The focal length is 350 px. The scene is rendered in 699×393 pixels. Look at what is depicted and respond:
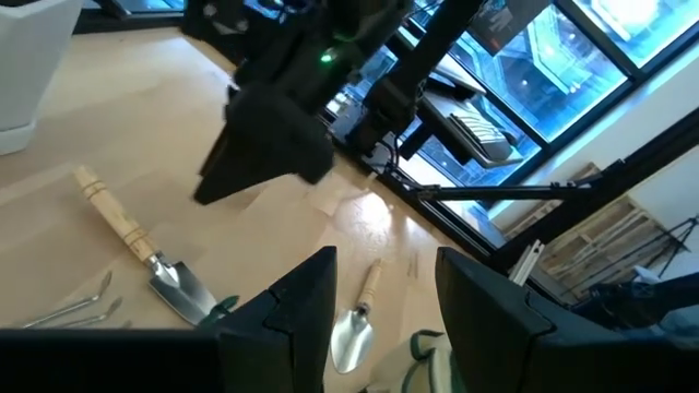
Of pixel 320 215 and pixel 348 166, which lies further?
pixel 348 166

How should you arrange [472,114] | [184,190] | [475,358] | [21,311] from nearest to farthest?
[475,358]
[21,311]
[184,190]
[472,114]

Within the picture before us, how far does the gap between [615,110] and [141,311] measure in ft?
12.06

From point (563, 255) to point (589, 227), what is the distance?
1.221ft

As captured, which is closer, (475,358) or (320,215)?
(475,358)

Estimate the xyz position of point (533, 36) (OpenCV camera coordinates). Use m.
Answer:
(1.523, -1.377, 2.951)

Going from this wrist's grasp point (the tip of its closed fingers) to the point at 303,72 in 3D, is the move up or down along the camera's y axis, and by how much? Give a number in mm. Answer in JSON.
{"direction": "up", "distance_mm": 103}

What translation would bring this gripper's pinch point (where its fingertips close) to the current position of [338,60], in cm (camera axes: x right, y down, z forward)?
(-2.0, -11.2, 12.5)

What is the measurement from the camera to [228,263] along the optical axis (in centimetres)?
34.2

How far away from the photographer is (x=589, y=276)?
346.2 cm

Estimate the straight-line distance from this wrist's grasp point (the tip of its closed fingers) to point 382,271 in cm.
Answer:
38.6

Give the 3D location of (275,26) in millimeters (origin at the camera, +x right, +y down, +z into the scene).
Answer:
(-48, -109, 221)

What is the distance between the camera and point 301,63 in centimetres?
23.0

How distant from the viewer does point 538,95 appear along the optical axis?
10.243ft

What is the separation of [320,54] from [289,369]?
8.33 inches

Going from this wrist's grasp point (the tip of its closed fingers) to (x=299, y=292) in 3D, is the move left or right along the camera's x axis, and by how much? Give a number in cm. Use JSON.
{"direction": "left", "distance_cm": 2.1}

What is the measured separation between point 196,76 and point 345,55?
37.2 cm

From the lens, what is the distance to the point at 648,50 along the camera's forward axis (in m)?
2.77

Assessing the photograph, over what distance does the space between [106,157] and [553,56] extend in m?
3.47

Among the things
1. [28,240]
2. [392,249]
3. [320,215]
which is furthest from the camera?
[392,249]

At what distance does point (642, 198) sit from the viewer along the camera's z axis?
10.061 ft

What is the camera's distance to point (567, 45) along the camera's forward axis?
2.90 metres

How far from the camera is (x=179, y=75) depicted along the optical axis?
49.5 centimetres

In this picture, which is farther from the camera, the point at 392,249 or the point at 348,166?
the point at 348,166

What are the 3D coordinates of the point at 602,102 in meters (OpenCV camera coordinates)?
(2.132, -0.837, 2.989)

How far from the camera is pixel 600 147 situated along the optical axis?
298.3 cm

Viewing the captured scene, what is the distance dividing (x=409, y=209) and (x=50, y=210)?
52.1 cm
